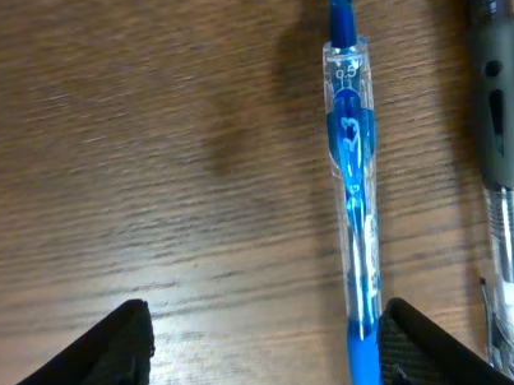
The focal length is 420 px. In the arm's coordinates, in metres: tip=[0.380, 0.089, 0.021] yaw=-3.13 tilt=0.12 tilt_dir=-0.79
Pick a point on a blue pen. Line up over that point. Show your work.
Blue pen: at (346, 69)
Where the gripper would land: (278, 251)
Offset right in the image ≈ 0.015 m
Offset up in the image ≈ 0.055 m
Image right, in the arm's axes = (cos(yaw), sin(yaw)) = (cos(-3.13), sin(-3.13)) = (-1.000, -0.012)
Image up, in the arm's axes = (-sin(yaw), cos(yaw)) = (0.012, -1.000)
Move = offset right × image right + offset up × image up = 0.015 × (-1.000, -0.012) + 0.055 × (0.012, -1.000) = (-0.014, -0.055) m
New position = tip + move = (0.380, 0.089) + (-0.014, -0.055) = (0.366, 0.034) m
Distance to move = √((-0.014)² + (-0.055)²) = 0.057 m
Already lined up (within 0.02 m)? 0.057 ≥ 0.02, so no
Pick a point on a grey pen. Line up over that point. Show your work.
Grey pen: at (496, 92)
Where the gripper would land: (278, 251)
Offset right in the image ≈ 0.049 m
Offset up in the image ≈ 0.050 m
Image right, in the arm's axes = (cos(yaw), sin(yaw)) = (cos(-3.13), sin(-3.13)) = (-1.000, -0.012)
Image up, in the arm's axes = (-sin(yaw), cos(yaw)) = (0.012, -1.000)
Move = offset right × image right + offset up × image up = 0.049 × (-1.000, -0.012) + 0.050 × (0.012, -1.000) = (-0.048, -0.051) m
New position = tip + move = (0.380, 0.089) + (-0.048, -0.051) = (0.332, 0.038) m
Distance to move = √((-0.048)² + (-0.051)²) = 0.070 m
Already lined up (within 0.02 m)? 0.070 ≥ 0.02, so no
